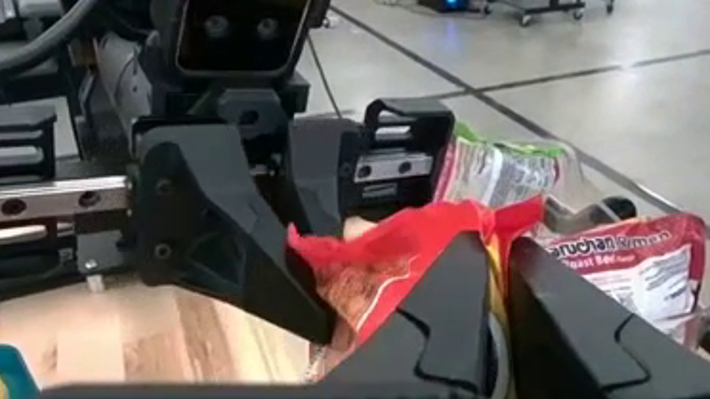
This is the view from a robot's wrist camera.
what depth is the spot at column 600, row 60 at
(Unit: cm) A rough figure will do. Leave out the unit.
415
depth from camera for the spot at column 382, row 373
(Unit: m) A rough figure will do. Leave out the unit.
0.06
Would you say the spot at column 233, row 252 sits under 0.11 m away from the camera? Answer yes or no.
No.
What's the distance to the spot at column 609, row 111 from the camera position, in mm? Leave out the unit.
3332
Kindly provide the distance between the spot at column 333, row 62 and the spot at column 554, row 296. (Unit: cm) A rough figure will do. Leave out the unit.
426
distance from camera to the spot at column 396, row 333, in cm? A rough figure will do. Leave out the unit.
7
